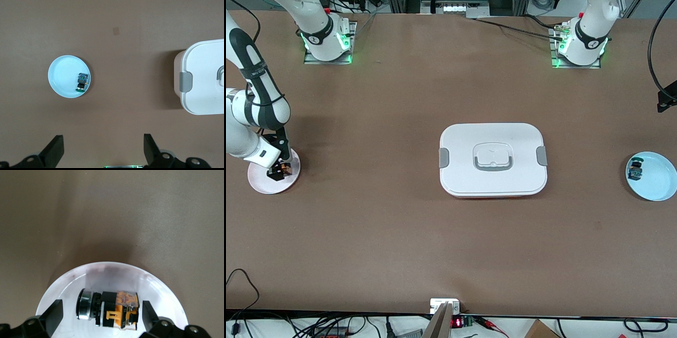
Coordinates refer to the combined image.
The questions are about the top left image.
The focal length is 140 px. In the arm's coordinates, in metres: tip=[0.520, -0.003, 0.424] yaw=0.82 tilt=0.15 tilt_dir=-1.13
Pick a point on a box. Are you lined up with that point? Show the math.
Box: at (206, 70)
Spot straight below the gripper: (116, 77)
Offset right in the picture ≈ 0.280 m
Offset up in the picture ≈ 0.046 m
Picture right, in the arm's axes = (cos(yaw), sin(yaw)) = (cos(0.82), sin(0.82)) = (0.682, 0.731)
Picture up, in the arm's axes = (-sin(yaw), cos(yaw)) = (-0.731, 0.682)
Move = offset right × picture right + offset up × picture up = 0.280 × (0.682, 0.731) + 0.046 × (-0.731, 0.682) = (0.157, 0.236) m
Goal = tip + move = (0.520, -0.003) + (0.157, 0.236) = (0.677, 0.233) m
Length of the move = √(0.157² + 0.236²) = 0.283 m
Lined up (within 0.02 m)? 0.283 ≥ 0.02, so no
